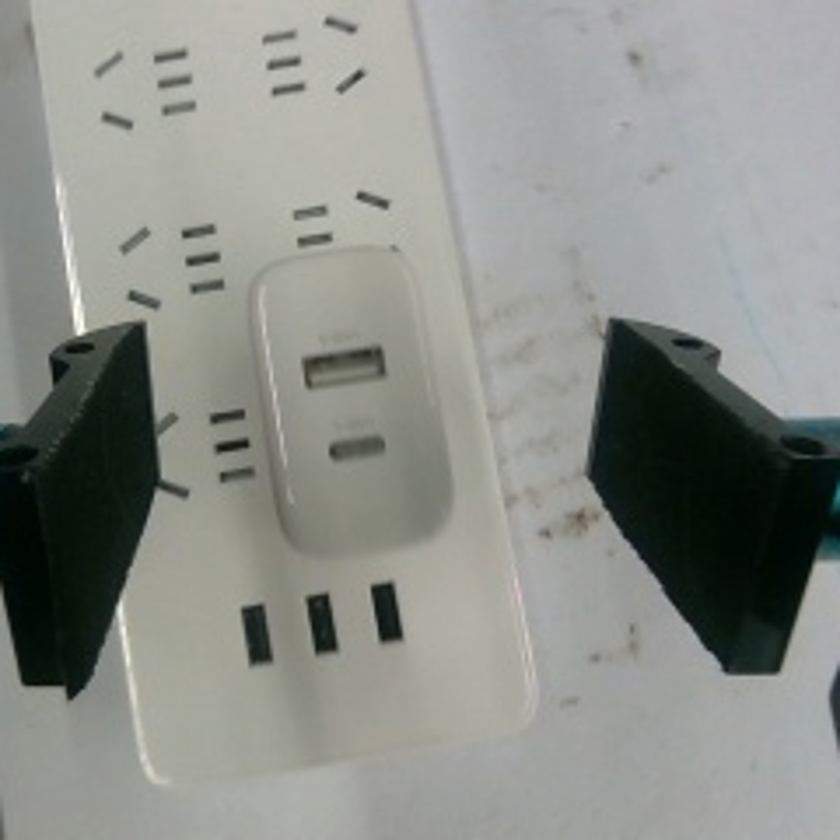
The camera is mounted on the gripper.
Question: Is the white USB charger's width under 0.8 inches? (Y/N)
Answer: N

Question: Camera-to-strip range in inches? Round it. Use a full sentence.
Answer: The z-distance from the camera to the strip is 7 inches.

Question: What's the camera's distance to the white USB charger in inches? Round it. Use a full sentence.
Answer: The scene depth at the white USB charger is 7 inches.

